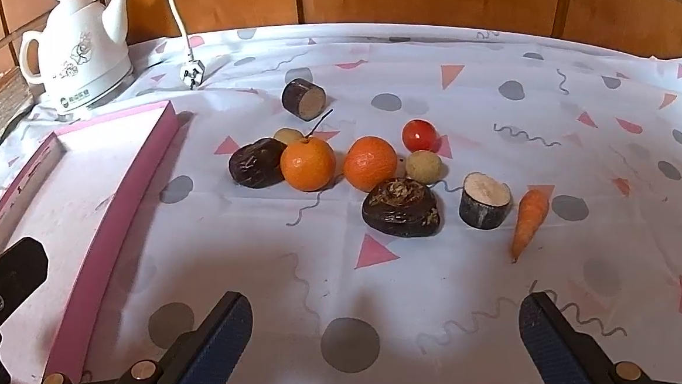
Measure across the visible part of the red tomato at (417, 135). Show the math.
Physical span ≈ 2.9 cm
Endpoints: (402, 135), (437, 135)
Span in the image = 437 - 402 = 35 px
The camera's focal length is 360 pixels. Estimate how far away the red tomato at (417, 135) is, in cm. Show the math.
Distance = focal length × physical span / span in the image = 360 × 2.9 / 35 = 29.8 cm
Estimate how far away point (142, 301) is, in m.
0.176
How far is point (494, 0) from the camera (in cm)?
44.8
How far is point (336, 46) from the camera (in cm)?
44.7
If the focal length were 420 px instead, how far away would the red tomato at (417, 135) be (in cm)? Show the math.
Distance = focal length × physical span / span in the image = 420 × 2.9 / 35 = 34.8 cm
